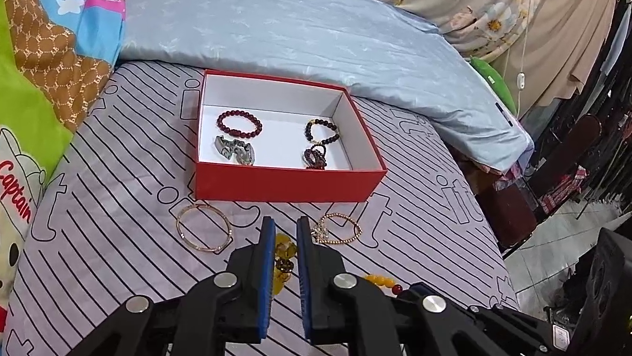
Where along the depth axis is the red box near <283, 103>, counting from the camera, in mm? Depth: 468 millimeters.
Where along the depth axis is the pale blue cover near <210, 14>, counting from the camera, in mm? Depth: 620 millimeters.
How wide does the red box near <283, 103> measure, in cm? Somewhere near 24.7 centimeters.
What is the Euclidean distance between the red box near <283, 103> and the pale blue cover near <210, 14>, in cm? It's about 33.7 centimeters.
